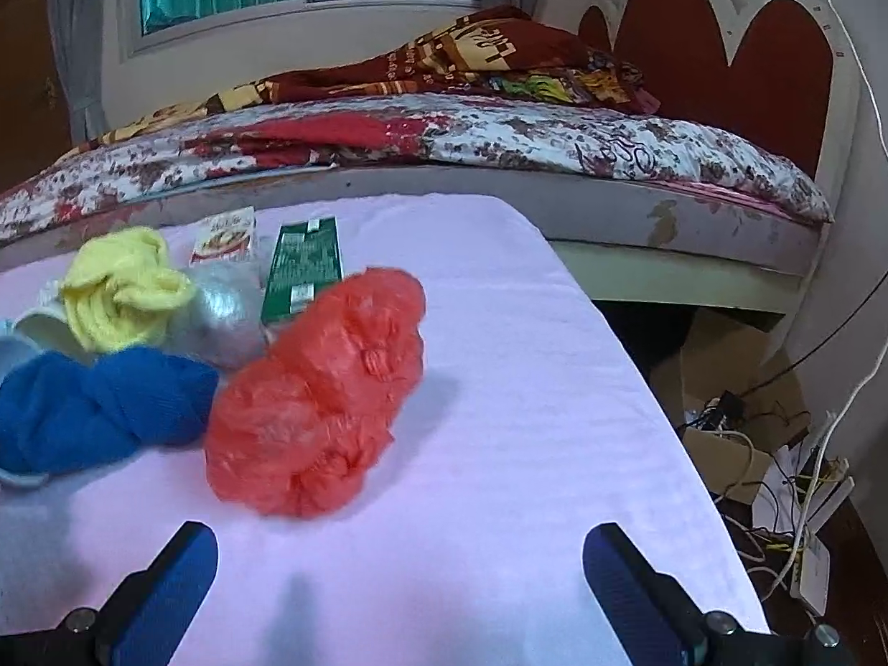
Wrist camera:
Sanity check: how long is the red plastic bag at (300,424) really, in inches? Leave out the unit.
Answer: 4.0
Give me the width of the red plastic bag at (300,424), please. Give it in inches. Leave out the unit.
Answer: 2.1
